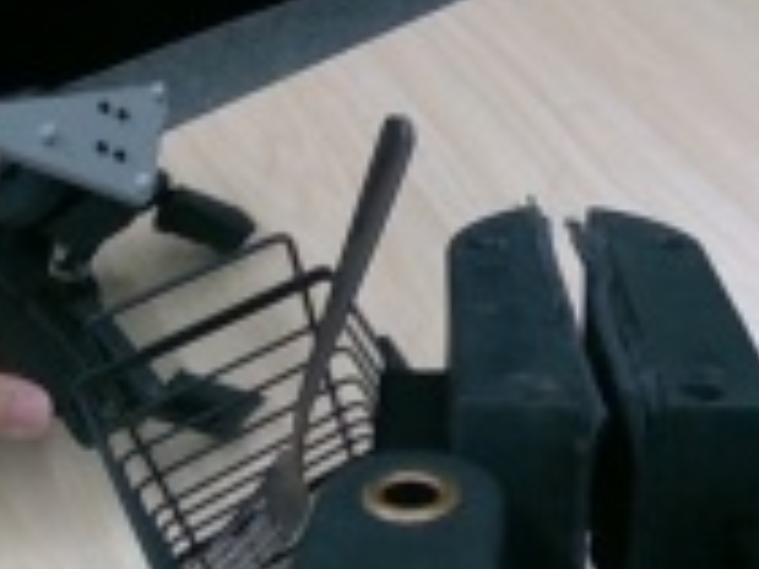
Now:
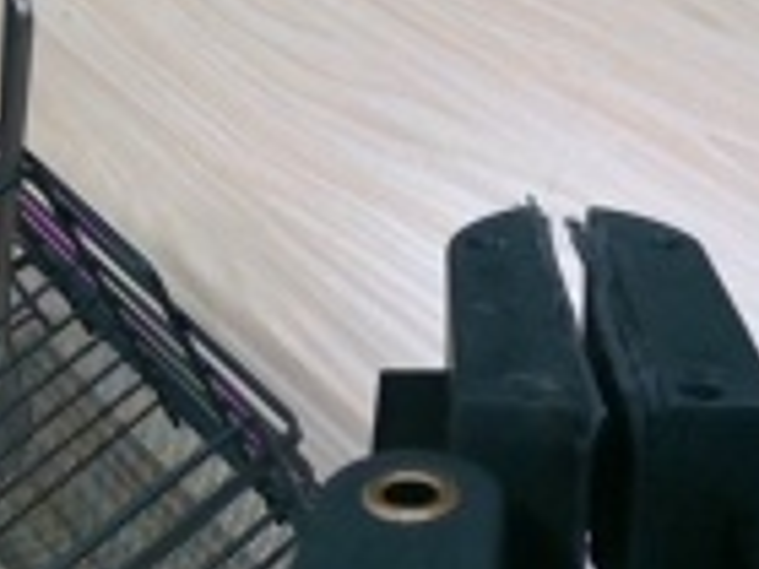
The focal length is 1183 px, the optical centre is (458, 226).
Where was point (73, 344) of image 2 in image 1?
hidden
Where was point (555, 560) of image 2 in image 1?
on the gripper
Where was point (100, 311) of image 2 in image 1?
hidden
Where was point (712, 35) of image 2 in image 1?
out of view
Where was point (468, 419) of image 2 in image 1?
on the gripper
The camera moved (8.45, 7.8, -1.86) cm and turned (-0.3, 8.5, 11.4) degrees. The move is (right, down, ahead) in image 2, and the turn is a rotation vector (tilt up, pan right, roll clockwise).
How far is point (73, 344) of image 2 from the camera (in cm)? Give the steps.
Same point in image 1: hidden, so can't triangulate
Depth by eye: about 44.2 cm
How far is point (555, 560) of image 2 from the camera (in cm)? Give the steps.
Same point in image 1: it moves with the camera, so can't triangulate
Depth by eye: about 7.9 cm
